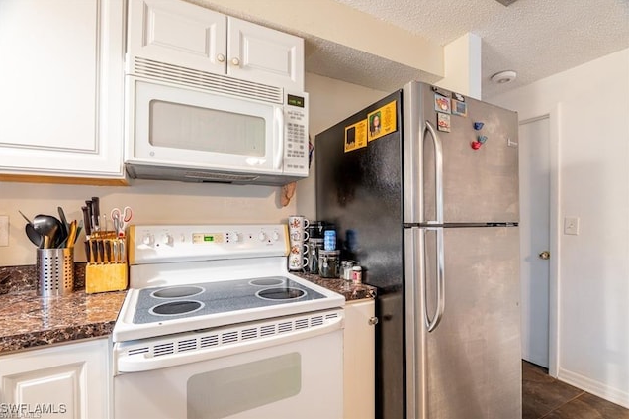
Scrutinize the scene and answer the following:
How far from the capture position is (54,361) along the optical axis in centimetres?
89

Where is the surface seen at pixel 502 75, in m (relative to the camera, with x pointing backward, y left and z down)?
(-2.34, -1.43, -1.01)

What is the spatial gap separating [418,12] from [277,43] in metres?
0.81

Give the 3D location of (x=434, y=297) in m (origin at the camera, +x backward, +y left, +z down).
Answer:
(-1.26, -0.49, 0.36)

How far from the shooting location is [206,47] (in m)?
1.34

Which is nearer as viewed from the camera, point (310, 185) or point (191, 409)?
point (191, 409)

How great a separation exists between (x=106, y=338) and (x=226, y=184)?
976mm

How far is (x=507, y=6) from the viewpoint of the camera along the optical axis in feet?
5.27

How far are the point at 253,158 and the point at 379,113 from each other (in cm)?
63

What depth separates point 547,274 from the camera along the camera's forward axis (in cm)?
244

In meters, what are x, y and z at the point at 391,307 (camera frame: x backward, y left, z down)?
(-1.36, -0.34, 0.43)

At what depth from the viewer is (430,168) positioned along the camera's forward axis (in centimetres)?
127

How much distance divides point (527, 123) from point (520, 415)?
7.16ft

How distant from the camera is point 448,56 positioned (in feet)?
6.43

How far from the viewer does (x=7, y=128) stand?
1060mm

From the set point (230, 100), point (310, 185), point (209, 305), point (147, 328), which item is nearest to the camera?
point (147, 328)

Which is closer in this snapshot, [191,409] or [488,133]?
[191,409]

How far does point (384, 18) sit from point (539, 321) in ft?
8.41

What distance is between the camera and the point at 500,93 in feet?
9.06

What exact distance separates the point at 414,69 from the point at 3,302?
229 cm

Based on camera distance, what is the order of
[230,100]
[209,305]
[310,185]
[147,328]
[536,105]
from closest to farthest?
1. [147,328]
2. [209,305]
3. [230,100]
4. [310,185]
5. [536,105]

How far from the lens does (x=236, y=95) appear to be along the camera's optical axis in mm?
1378

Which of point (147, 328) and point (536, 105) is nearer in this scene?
point (147, 328)
